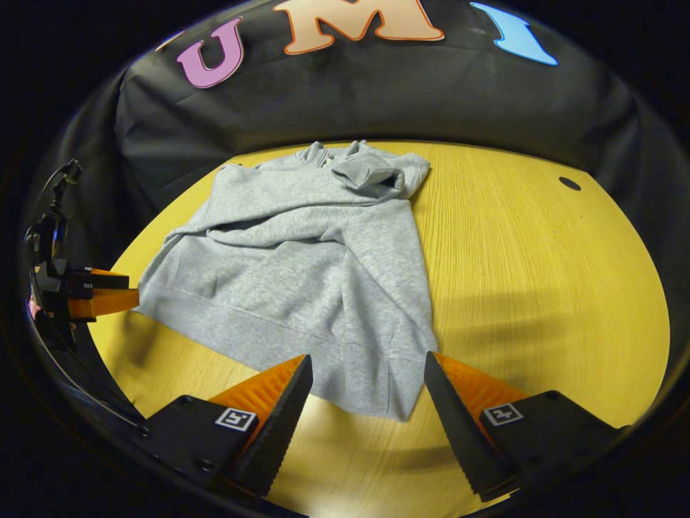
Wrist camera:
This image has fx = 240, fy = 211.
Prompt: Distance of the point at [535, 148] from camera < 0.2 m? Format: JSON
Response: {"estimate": false}

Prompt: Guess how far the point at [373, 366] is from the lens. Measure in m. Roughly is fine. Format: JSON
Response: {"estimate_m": 0.16}

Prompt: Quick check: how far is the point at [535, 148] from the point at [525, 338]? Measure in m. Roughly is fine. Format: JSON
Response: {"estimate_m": 0.56}

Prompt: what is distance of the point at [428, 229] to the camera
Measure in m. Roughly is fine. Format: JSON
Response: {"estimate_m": 0.27}

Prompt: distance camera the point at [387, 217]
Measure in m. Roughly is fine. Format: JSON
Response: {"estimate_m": 0.25}

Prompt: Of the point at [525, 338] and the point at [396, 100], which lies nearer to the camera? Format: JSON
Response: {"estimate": "point at [525, 338]"}

